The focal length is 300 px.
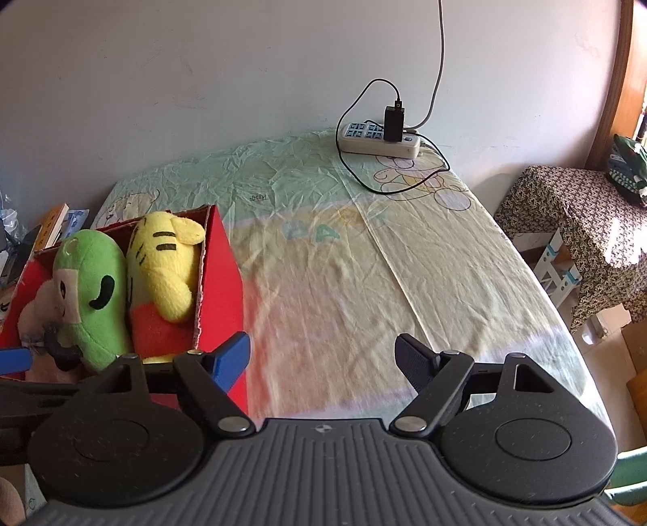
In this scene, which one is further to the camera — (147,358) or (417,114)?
(417,114)

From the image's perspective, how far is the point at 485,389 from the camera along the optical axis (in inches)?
3.28

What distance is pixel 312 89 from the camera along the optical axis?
1.947 feet

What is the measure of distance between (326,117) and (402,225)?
0.374 meters

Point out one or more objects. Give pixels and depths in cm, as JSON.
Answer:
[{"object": "cloth-covered stand", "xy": [574, 227], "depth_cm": 62.6}, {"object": "power strip", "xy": [380, 140], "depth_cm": 55.9}]

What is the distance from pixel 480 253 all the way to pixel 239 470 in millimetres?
423

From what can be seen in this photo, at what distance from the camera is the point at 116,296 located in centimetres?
20.5

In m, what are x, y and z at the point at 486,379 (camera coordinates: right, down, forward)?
(0.052, 0.038, 0.082)

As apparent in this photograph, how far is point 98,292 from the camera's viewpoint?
185mm

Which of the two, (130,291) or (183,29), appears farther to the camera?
(183,29)

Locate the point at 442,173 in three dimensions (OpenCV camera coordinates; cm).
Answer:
(22.5, -17.0, 52.8)

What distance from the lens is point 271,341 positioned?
0.322 m

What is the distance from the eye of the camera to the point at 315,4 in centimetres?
44.5

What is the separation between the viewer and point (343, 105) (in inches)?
25.05

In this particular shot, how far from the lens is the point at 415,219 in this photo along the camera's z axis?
44.3cm

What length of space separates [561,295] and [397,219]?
2.762 feet

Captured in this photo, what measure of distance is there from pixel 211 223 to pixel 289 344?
0.498 ft

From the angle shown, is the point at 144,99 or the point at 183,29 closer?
the point at 183,29
